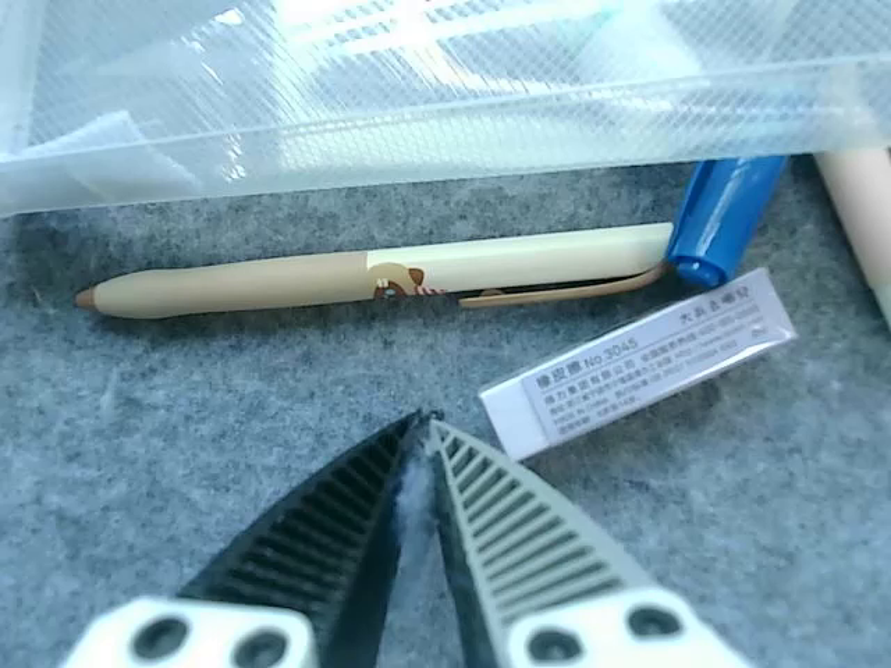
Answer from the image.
So how long's the eraser? Use centimetres.
6.1
Looking at this photo, what's the depth of the eraser? Use centimetres.
12.3
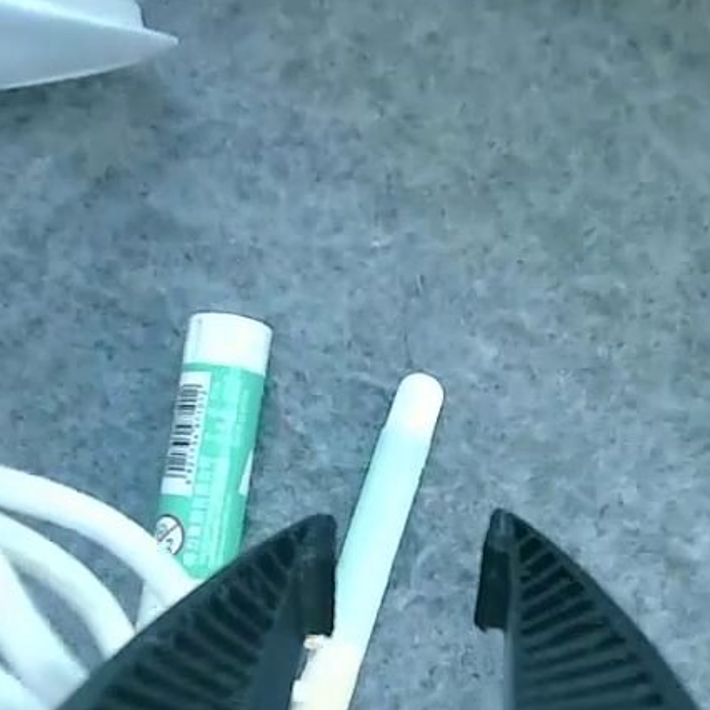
So how long's the green glue stick? Use centimetres.
5.8
Looking at this photo, what's the depth of the white pen? Use centimetres.
17.2
